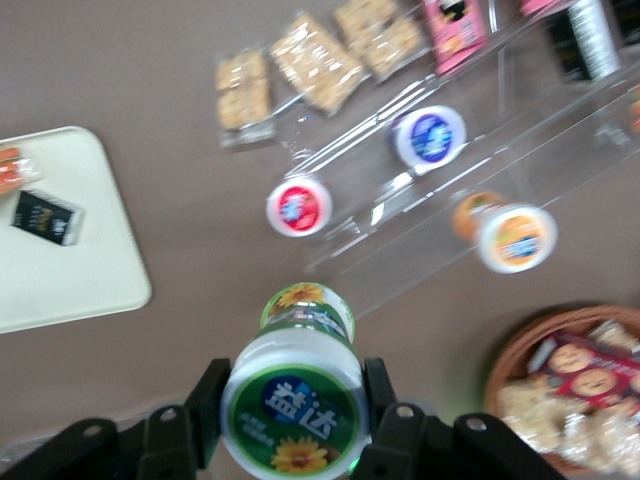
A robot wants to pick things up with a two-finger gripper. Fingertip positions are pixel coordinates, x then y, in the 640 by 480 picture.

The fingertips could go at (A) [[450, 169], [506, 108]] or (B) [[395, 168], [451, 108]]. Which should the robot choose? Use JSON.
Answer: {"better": "B", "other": "slips"}

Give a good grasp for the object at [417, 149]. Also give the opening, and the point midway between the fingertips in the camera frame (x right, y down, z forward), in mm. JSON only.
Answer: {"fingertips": [[415, 175], [429, 97]], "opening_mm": 74, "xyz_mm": [95, -100, 374]}

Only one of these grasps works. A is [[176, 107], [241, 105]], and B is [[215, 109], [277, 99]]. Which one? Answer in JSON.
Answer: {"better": "B", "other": "finger_hits_object"}

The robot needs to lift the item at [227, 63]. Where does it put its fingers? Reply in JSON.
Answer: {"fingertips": [[213, 98], [278, 92]]}

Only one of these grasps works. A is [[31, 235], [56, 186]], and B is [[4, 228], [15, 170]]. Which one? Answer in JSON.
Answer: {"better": "A", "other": "misses"}

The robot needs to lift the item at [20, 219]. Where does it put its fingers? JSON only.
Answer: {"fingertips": [[39, 240], [57, 185]]}

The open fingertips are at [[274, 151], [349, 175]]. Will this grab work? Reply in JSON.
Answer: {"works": false, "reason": "slips"}

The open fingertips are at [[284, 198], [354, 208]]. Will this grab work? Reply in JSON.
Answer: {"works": false, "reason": "finger_hits_object"}

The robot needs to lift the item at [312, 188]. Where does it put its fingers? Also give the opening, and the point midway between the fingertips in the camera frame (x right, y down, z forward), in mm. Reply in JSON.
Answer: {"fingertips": [[263, 191], [337, 213]], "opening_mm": 77, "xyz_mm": [-24, -39, 390]}

